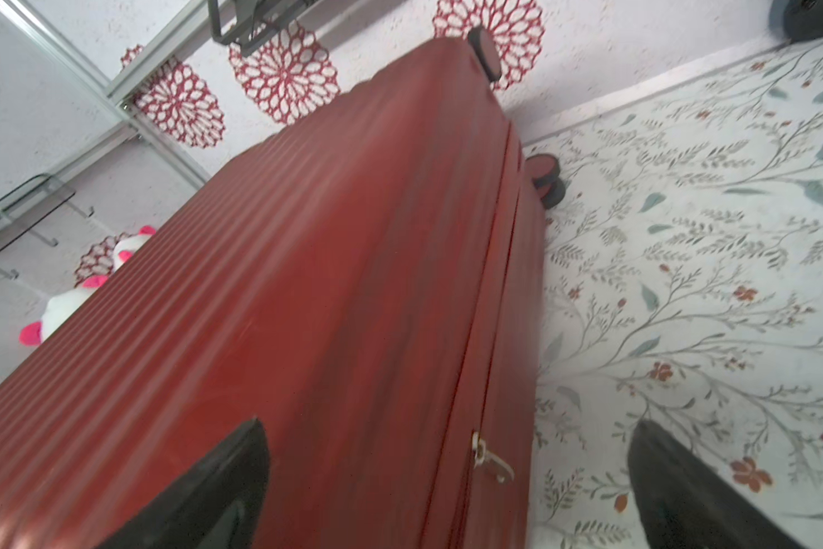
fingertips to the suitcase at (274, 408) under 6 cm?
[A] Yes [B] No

[B]

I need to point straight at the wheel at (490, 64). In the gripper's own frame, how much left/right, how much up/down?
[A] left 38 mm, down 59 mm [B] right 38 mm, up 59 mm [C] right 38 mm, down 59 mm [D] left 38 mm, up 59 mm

[B]

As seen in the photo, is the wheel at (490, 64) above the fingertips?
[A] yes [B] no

[A]

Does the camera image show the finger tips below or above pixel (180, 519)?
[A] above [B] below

[A]

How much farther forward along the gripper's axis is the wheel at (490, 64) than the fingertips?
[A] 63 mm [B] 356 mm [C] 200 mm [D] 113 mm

[B]

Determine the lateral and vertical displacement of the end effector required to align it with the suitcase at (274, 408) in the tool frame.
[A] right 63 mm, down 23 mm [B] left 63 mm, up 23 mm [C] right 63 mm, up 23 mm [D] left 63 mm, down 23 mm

[D]

